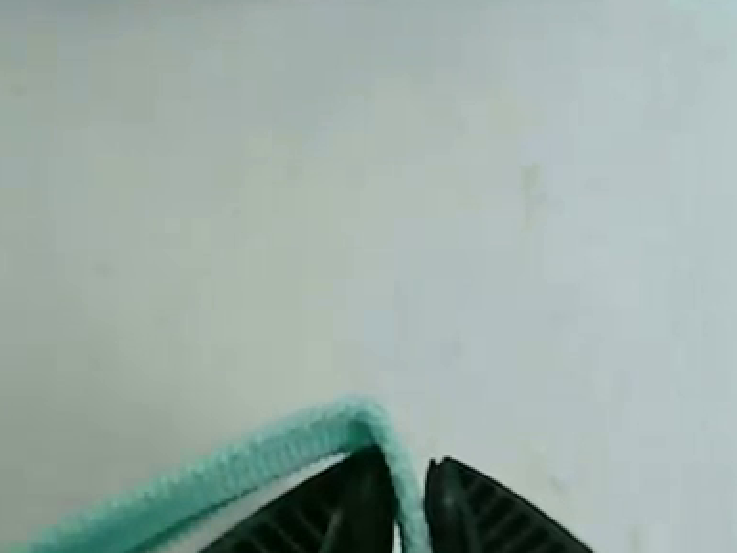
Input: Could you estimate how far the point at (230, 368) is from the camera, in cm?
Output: Estimated at 32.8 cm.
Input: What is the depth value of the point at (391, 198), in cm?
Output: I'd say 34.8 cm.
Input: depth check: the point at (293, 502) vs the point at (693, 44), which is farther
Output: the point at (693, 44)
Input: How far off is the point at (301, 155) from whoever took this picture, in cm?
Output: It's 36.0 cm away.
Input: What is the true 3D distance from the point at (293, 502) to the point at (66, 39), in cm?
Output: Just about 32.5 cm.
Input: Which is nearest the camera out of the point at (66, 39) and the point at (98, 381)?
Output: The point at (98, 381), by the look of it.
